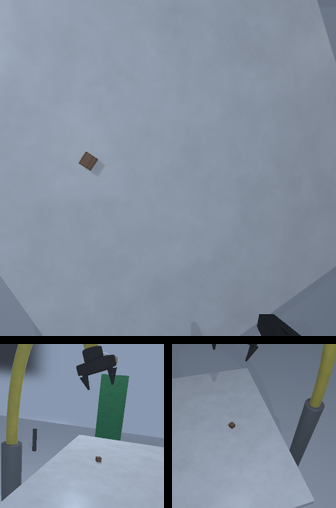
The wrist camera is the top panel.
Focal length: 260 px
Operator: What's the depth to point (61, 104), in inches? Tell me briefly.
Robot: Along the camera's viewing axis, point (61, 104) is 13.7 inches out.
Operator: What's the depth to point (186, 188), in inches? Tell me briefly.
Robot: Along the camera's viewing axis, point (186, 188) is 16.4 inches out.
Operator: What's the depth to the block at (87, 160), in inches? Tell me briefly.
Robot: Along the camera's viewing axis, the block at (87, 160) is 13.6 inches out.
Operator: What's the depth to point (15, 183), in inches? Tell me briefly.
Robot: Along the camera's viewing axis, point (15, 183) is 13.2 inches out.
Operator: What's the depth to point (274, 135), in inches? Tell me briefly.
Robot: Along the camera's viewing axis, point (274, 135) is 18.2 inches out.
